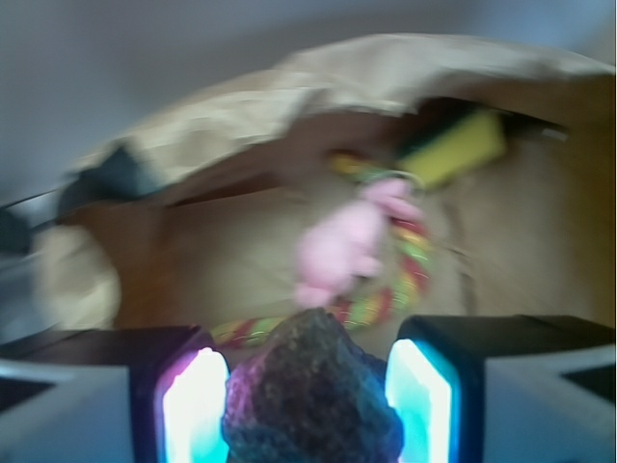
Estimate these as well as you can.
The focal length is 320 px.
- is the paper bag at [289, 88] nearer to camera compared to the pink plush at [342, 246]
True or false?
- True
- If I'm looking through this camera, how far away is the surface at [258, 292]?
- Roughly 20.6 cm.
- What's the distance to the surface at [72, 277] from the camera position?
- Depth: 9.9 cm.
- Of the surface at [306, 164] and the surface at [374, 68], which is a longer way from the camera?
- The surface at [306, 164] is farther.
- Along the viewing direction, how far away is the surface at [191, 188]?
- Approximately 20.3 cm.
